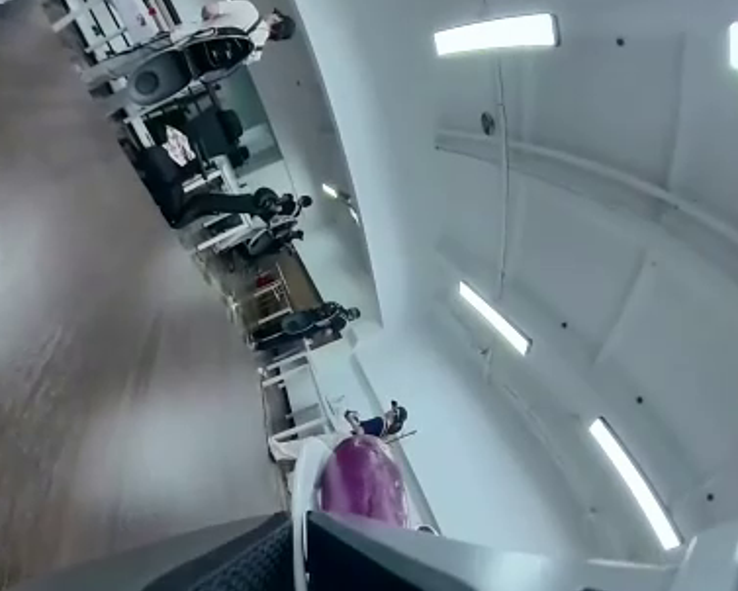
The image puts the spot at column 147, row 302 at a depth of 0.33 m.
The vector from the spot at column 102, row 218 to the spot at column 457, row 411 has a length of 4.21 m.
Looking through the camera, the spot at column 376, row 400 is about 4.12 m away.
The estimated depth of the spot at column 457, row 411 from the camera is 3.84 m.
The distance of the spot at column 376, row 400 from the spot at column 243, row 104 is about 6.00 m.
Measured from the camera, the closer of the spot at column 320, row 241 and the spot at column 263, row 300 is the spot at column 263, row 300.
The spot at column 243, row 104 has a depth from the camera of 5.29 m.
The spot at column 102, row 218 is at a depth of 0.30 m.
